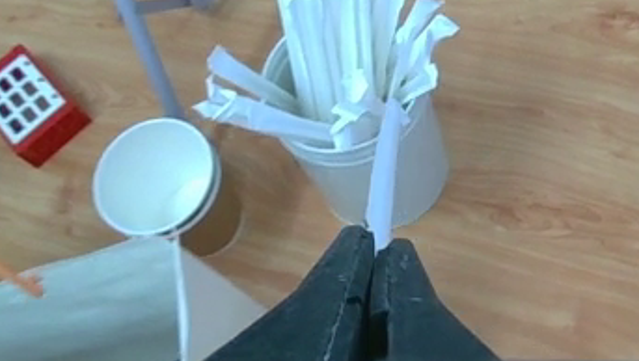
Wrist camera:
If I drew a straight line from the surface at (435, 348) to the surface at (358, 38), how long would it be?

About 41.2 cm.

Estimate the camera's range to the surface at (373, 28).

About 48.9 cm.

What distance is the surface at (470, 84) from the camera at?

About 65.7 cm.

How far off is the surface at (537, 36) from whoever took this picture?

About 65.8 cm.

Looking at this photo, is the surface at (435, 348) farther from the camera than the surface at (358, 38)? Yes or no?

No.

